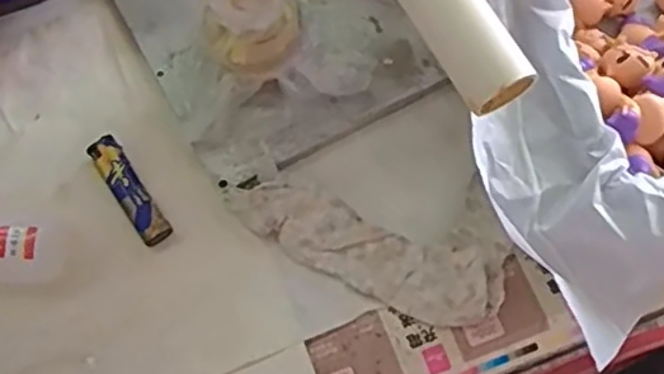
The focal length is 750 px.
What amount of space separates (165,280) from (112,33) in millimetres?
190

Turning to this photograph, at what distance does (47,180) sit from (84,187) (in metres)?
0.03

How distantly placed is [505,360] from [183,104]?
0.27 m

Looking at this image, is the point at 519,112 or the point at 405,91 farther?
the point at 405,91

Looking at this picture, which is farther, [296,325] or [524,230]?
[296,325]

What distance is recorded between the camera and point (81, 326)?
0.46 m

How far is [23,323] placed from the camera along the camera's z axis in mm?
460

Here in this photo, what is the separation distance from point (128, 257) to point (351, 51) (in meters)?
0.21

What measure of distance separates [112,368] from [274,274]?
0.11 metres

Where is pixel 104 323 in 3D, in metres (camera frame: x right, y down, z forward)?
(-0.141, 0.085, 0.465)

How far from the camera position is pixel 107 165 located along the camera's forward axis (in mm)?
492

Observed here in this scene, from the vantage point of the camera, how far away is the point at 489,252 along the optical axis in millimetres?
477

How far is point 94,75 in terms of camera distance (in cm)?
52.5

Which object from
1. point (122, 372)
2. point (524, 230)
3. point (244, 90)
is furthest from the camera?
point (244, 90)

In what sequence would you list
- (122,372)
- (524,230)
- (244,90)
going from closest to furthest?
(524,230), (122,372), (244,90)

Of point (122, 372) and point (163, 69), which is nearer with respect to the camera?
point (122, 372)

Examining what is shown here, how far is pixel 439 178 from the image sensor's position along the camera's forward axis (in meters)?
0.50

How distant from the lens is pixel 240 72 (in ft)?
1.63

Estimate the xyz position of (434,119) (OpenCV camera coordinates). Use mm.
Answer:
(70, -46, 513)

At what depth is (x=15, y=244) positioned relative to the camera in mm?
457

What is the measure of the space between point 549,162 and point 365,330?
152mm

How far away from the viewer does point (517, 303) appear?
471mm

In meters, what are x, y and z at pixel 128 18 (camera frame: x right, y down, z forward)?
(-0.149, -0.124, 0.547)
